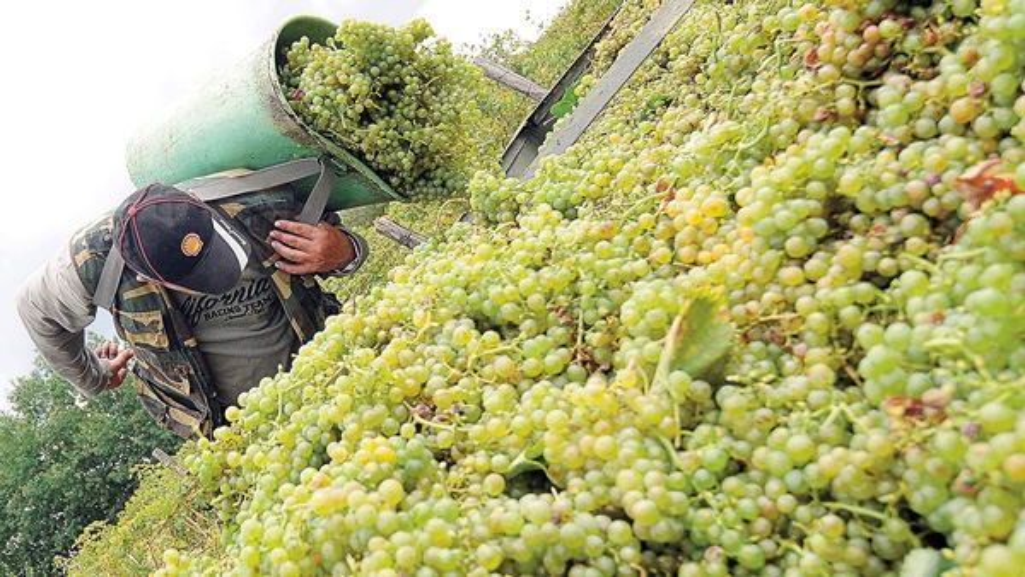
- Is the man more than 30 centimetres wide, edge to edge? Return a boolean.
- true
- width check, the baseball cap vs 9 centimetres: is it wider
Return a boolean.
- true
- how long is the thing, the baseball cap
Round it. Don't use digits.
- twenty-seven centimetres
